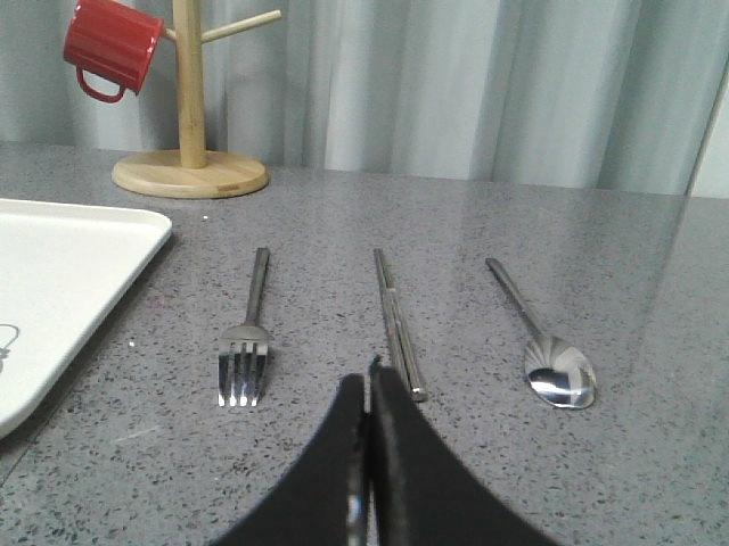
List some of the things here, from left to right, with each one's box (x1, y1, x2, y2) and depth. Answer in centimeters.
1. white tray: [0, 199, 171, 438], 36.4 cm
2. red mug: [63, 0, 164, 102], 48.3 cm
3. wooden mug rack: [112, 0, 281, 198], 56.1 cm
4. silver fork: [219, 248, 270, 406], 27.8 cm
5. silver spoon: [486, 258, 597, 410], 29.5 cm

